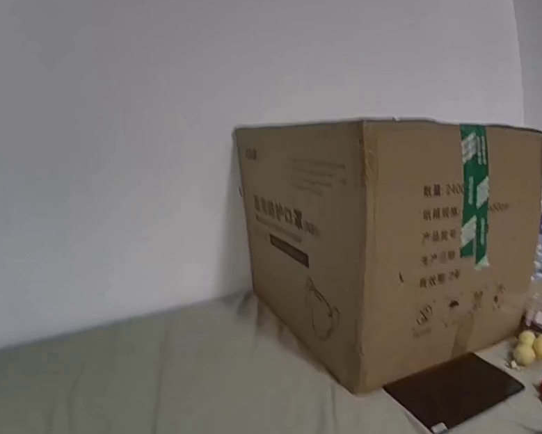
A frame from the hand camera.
The depth of the spot at (156, 237) minus the depth of the spot at (328, 423) comes out to 48.2 centimetres.
The distance from the camera to the spot at (199, 359) is 84.6 centimetres.
Along the optical axis, the spot at (500, 36) lies beyond the spot at (213, 416) by 90.0 centimetres.
